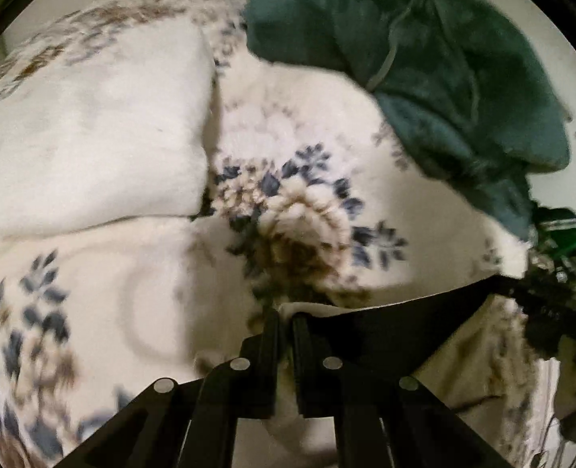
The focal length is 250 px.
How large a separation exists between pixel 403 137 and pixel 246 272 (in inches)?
11.84

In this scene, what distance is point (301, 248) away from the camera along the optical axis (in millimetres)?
225

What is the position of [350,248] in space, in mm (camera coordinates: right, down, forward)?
(62, 14, 237)

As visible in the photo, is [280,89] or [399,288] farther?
[280,89]

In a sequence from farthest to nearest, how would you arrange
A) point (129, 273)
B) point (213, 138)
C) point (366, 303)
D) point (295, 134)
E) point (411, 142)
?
point (411, 142) → point (295, 134) → point (213, 138) → point (366, 303) → point (129, 273)

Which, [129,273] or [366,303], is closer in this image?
[129,273]

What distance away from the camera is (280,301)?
202 mm

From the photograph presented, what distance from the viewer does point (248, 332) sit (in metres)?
0.185

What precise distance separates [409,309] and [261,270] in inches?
4.91

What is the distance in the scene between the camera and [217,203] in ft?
0.723

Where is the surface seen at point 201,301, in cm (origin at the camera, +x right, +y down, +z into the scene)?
(-6.9, 5.3, 18.5)

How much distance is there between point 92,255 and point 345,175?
272 millimetres

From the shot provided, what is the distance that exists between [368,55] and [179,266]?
1.377ft

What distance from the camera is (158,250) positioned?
18.8cm

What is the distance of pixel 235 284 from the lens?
0.197 meters

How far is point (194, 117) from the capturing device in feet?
0.512

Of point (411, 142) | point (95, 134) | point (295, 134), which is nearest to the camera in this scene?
point (95, 134)

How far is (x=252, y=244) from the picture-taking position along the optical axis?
0.215 m

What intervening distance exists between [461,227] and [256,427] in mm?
362

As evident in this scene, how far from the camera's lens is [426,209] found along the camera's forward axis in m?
0.291

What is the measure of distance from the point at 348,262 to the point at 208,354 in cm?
15.1

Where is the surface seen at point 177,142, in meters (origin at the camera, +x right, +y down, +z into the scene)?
(-0.077, -0.066, 0.154)
